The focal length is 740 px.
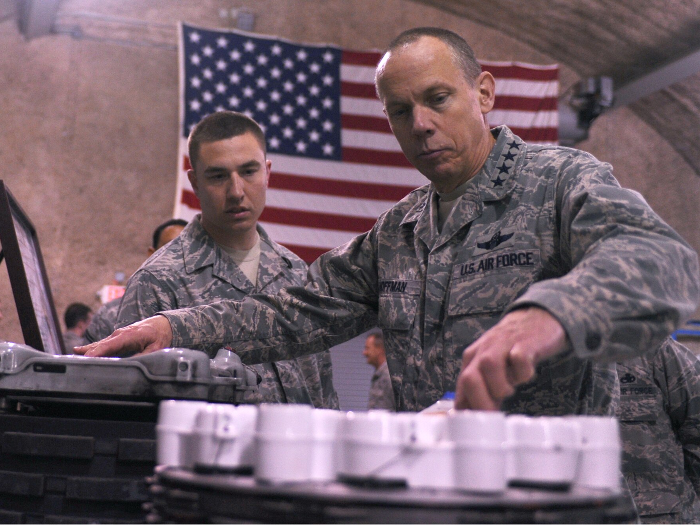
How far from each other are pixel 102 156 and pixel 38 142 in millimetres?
669

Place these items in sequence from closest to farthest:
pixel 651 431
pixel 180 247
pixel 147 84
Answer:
1. pixel 180 247
2. pixel 651 431
3. pixel 147 84

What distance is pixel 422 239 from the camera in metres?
1.52

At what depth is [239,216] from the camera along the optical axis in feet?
7.46

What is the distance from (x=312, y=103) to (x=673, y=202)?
17.0ft

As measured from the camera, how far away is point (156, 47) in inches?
327

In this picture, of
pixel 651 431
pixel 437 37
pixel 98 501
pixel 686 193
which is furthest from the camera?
pixel 686 193

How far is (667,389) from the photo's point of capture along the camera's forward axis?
315cm

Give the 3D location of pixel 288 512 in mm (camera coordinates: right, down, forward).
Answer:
(-48, 198, 589)

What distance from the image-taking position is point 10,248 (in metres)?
1.46

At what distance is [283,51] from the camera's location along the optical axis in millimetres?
7575

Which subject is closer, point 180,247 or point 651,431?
point 180,247

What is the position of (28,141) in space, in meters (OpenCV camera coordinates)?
(-3.42, -1.29, 7.88)

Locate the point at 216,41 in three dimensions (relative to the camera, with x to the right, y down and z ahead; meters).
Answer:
(-1.32, -2.18, 7.32)

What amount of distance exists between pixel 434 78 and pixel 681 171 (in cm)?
932

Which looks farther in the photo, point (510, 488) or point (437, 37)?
point (437, 37)

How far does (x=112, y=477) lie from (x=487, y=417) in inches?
19.4

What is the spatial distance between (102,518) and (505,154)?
102 cm

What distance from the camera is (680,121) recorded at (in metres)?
9.16

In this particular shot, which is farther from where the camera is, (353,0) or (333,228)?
(353,0)

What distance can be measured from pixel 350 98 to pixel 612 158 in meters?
3.96

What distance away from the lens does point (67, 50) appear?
8067 millimetres

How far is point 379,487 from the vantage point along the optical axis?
597 mm
